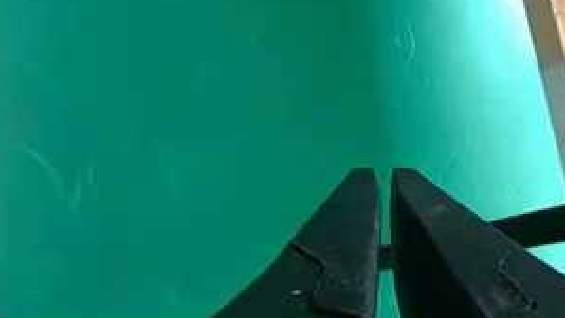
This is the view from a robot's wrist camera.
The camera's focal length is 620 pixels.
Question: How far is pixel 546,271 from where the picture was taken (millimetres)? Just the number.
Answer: 68

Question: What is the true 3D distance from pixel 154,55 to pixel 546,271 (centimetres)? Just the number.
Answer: 24

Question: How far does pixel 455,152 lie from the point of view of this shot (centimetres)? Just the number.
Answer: 34

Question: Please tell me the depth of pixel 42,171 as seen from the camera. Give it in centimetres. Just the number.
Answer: 26

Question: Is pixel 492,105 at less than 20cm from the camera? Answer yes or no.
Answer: No

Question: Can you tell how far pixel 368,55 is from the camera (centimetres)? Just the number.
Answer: 33

